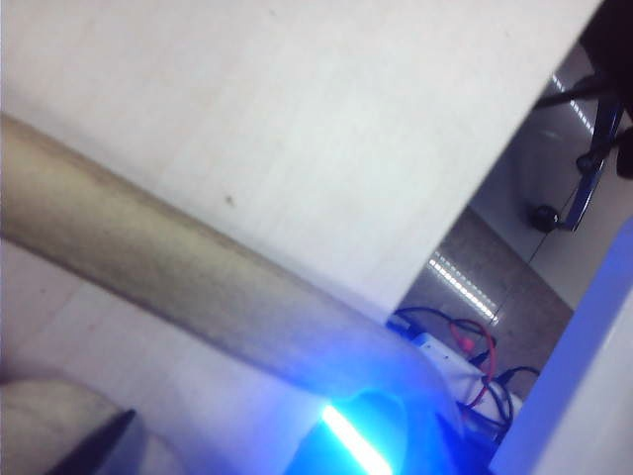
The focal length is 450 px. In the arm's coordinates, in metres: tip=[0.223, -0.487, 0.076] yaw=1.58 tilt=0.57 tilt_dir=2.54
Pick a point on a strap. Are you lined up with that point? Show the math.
Strap: pixel (179, 268)
Going straight down, the gripper lands at: (246, 360)
Gap right in the picture ≈ -0.020 m
Gap up in the picture ≈ 0.028 m
Picture right, in the arm's axes = (cos(yaw), sin(yaw)) = (cos(1.58), sin(1.58)) = (-0.009, 1.000)
Picture up, in the arm's axes = (-sin(yaw), cos(yaw)) = (-1.000, -0.009)
Move = gap right × picture right + gap up × picture up = -0.020 × (-0.009, 1.000) + 0.028 × (-1.000, -0.009) = (-0.028, -0.020) m
Target = tip + move = (0.223, -0.487) + (-0.028, -0.020) = (0.195, -0.507) m
Distance to move = √((-0.028)² + (-0.020)²) = 0.034 m
Lined up (within 0.02 m)? 0.034 ≥ 0.02, so no
